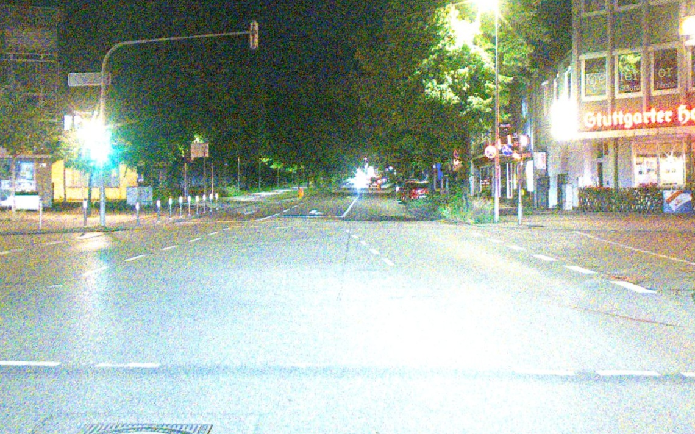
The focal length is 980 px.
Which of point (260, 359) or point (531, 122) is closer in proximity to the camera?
point (260, 359)

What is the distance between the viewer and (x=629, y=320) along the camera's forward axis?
36.3 ft

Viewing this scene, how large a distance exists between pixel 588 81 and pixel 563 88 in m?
4.51

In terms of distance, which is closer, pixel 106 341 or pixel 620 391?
pixel 620 391

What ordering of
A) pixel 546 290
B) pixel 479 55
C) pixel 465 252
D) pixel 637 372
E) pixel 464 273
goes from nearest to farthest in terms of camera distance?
1. pixel 637 372
2. pixel 546 290
3. pixel 464 273
4. pixel 465 252
5. pixel 479 55

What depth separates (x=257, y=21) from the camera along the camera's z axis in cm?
3301

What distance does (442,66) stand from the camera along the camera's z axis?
125 feet

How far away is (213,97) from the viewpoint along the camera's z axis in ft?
198

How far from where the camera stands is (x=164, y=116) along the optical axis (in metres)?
57.6

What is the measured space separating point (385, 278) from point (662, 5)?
26068mm

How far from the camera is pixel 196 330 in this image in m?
10.1

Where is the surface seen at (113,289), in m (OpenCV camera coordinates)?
(-3.18, 0.94, 13.46)

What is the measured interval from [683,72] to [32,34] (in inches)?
1309

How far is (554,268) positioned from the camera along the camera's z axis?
17.8 m

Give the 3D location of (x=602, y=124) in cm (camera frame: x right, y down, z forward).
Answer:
(1019, -354, 3922)

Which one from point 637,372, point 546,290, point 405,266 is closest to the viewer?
point 637,372

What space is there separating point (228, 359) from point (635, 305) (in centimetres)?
618

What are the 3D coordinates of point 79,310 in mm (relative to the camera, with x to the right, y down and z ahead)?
(-3127, 1034, 11561)

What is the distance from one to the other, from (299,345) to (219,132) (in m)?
51.4

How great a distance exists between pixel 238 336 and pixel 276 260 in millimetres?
9111

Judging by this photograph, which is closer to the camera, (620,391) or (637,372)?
(620,391)

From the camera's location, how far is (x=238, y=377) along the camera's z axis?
7780mm

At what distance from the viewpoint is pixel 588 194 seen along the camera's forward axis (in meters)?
40.1
